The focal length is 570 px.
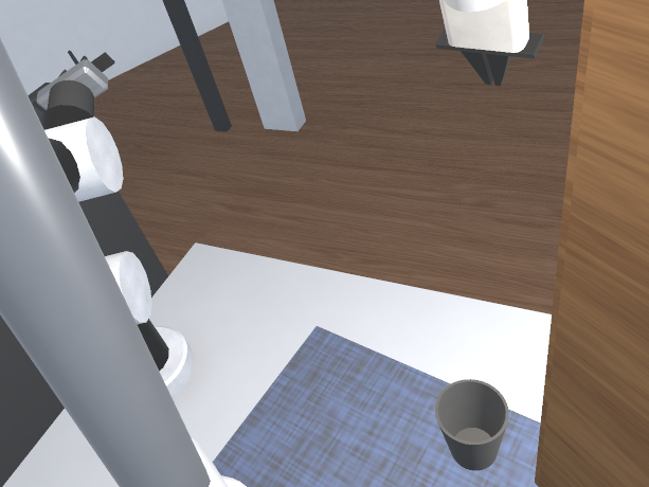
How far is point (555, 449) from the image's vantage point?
1.678 feet

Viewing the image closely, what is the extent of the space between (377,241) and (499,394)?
157.1cm

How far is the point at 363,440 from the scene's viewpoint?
68.0 cm

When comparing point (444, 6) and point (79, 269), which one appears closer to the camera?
point (79, 269)

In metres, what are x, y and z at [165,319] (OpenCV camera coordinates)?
(-0.249, 0.119, 0.892)

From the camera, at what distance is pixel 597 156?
0.950ft

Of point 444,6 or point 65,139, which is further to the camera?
point 65,139

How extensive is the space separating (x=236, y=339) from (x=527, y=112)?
212.3 centimetres

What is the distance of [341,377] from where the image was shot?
749 mm

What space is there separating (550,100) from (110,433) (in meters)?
2.578

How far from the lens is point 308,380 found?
75.6 cm

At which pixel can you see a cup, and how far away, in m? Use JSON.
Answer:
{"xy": [472, 421], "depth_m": 0.653}

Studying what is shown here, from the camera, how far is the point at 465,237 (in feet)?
6.817

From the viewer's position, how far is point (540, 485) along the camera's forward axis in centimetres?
58.6

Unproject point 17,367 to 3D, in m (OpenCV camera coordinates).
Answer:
(-0.483, 0.196, 0.895)

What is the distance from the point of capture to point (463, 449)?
0.581 m

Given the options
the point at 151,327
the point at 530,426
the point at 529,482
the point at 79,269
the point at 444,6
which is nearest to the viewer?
the point at 79,269

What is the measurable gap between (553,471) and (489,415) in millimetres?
99
